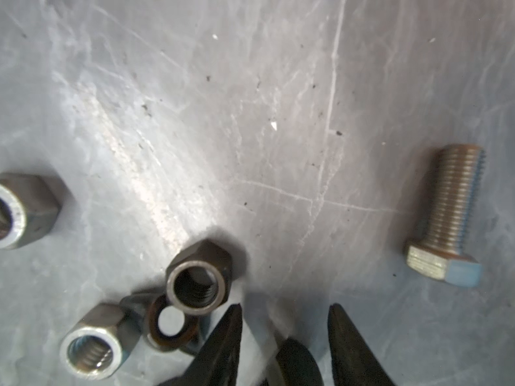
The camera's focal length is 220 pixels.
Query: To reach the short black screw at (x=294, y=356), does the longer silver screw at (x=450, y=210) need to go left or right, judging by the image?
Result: left
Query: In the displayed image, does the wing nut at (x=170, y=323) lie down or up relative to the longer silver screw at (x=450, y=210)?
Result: down
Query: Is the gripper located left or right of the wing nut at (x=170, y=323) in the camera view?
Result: right
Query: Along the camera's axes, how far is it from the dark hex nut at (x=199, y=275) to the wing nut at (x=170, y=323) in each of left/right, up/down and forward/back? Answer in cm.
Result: left 0.9, down 1.6, back 0.7
